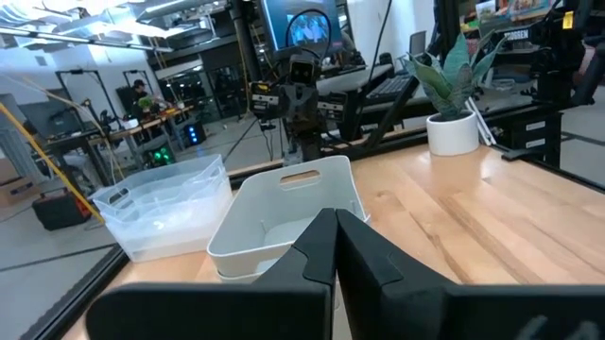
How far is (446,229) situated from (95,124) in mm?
4266

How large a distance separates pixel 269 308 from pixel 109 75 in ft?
16.841

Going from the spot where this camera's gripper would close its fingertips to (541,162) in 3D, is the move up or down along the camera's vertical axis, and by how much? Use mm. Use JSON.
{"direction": "up", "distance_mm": 36}

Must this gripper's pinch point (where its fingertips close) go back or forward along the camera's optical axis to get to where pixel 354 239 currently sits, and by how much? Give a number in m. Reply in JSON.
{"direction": "back", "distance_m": 0.030}

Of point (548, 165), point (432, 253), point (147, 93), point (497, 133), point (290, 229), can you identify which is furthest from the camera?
point (147, 93)

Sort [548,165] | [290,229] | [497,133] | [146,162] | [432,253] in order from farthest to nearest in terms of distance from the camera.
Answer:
1. [146,162]
2. [497,133]
3. [548,165]
4. [290,229]
5. [432,253]

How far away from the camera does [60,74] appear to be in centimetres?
353.0

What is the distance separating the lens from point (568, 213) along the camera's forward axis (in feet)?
1.214

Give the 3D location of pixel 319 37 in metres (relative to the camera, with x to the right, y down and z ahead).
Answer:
(0.065, -0.586, 1.312)

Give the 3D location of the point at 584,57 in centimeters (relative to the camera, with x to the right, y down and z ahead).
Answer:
(63.3, -26.3, 68.5)

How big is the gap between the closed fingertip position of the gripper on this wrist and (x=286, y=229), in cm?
33.4

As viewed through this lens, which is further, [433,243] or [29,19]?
[29,19]

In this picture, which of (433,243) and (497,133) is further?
(497,133)

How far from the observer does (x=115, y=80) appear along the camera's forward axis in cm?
423.5

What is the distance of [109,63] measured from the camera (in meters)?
4.209

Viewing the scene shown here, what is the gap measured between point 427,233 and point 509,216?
0.107 metres

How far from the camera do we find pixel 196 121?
4794mm

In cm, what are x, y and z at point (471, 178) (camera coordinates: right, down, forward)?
(28.3, 0.8, 51.7)

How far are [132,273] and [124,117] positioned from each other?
4105 millimetres

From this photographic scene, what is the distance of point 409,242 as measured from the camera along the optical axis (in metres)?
0.400

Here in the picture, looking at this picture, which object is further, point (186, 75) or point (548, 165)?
point (186, 75)

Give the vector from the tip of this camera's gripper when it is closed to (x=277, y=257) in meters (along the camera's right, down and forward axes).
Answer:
(-0.031, 0.046, 0.128)

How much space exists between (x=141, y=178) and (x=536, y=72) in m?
0.952

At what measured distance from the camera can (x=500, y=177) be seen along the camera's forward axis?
19.51 inches

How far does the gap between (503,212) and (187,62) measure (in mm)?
4954

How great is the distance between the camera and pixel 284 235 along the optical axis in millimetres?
430

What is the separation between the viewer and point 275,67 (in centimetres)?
64.0
